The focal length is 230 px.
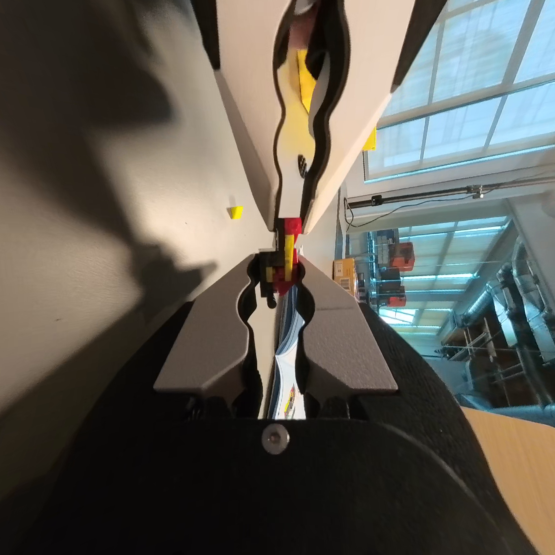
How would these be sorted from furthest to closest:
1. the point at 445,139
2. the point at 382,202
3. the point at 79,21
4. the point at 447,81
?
the point at 445,139 → the point at 447,81 → the point at 382,202 → the point at 79,21

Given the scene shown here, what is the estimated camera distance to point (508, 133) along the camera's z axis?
266.1 centimetres

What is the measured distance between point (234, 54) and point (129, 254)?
81mm

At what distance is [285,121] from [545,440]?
59.3 centimetres

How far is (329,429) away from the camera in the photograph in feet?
0.169

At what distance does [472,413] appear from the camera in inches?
14.93

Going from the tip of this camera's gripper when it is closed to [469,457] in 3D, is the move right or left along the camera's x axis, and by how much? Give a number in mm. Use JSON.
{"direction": "right", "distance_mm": 42}

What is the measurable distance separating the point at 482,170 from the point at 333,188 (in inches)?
160.78

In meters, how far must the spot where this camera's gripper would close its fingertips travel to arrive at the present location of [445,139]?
3.721

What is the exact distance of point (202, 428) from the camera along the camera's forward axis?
0.052m

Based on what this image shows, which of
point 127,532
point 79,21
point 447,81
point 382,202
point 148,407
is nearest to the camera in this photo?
point 127,532

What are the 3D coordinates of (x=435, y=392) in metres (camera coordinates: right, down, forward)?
(0.043, 0.031, 0.063)

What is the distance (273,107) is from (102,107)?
0.210ft

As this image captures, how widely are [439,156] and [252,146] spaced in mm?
3871

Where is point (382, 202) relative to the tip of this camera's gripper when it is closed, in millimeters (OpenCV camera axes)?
(396, -268, 722)

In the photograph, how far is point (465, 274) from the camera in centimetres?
495.6

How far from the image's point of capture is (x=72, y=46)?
0.260 ft

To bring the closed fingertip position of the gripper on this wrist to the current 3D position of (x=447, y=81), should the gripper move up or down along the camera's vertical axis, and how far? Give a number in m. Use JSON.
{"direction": "up", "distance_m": 1.956}

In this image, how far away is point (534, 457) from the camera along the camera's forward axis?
1.119 ft

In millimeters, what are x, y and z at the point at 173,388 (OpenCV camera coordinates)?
(-29, 31, 64)

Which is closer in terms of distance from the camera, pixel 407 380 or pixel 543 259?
pixel 407 380

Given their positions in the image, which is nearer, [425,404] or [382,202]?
[425,404]

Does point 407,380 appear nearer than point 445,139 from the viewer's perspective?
Yes

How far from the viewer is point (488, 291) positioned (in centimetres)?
412.4

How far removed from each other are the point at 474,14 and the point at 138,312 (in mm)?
3358

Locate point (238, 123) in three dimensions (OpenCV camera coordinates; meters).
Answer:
(-0.015, -0.059, 0.090)

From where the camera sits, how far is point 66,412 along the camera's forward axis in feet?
0.240
